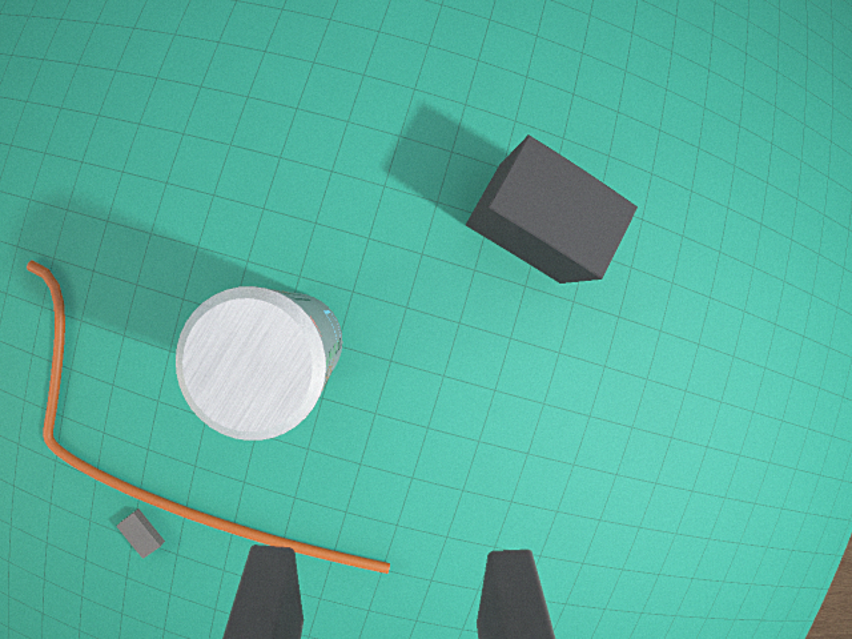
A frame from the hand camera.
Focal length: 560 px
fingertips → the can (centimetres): 9.9
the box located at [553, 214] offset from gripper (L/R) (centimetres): right by 7.5
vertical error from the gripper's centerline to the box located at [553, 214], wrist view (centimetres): up by 4.5
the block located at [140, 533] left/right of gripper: left
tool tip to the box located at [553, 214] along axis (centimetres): 17.9
